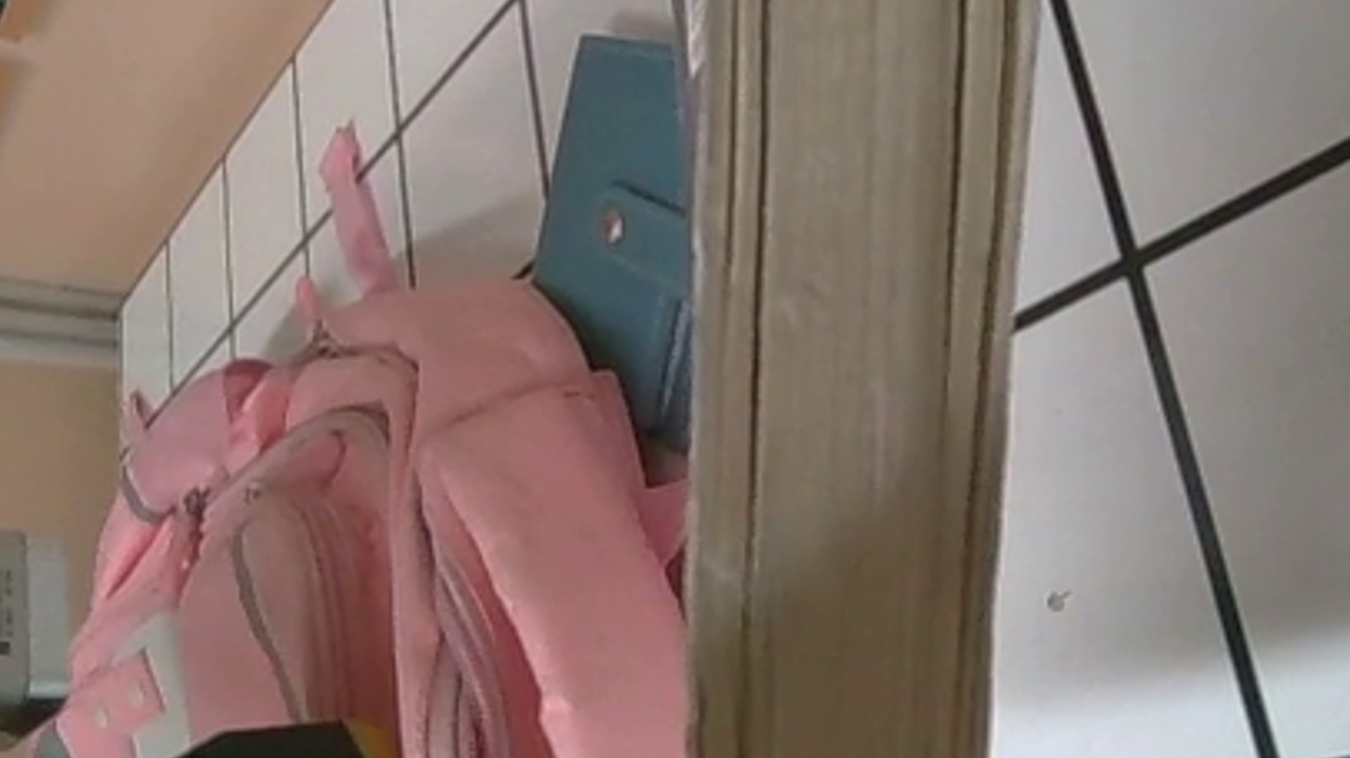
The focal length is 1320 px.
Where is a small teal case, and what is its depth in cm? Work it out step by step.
Location: (616, 247)
Edge pixels: (610, 38), (610, 367)
Span in the image = 367 - 38 = 329 px
Actual span ≈ 9.6 cm
Distance = focal length * actual span / span in the image = 1320 * 9.6 / 329 = 38.5 cm
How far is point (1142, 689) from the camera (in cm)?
25.0
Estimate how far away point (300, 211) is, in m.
0.603
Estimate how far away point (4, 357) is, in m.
0.836
